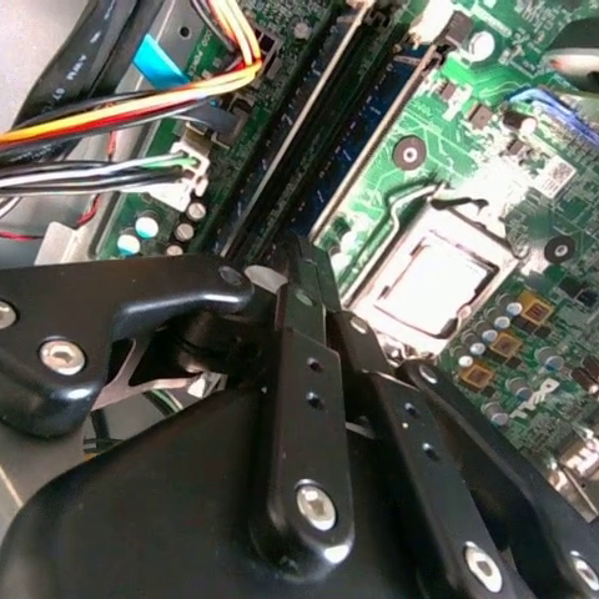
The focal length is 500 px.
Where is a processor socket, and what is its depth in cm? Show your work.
Position in the image: (444, 267)
Endpoints: (387, 336), (478, 226)
Apparent size = sqrt((478 - 387)^2 + (336 - 226)^2) = 143 px
Physical size ≈ 5.5 cm
Distance = focal length * physical size / apparent size = 500 * 5.5 / 143 = 19.2 cm
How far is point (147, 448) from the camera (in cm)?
7.0
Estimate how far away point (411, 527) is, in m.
0.07
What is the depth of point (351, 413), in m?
0.11
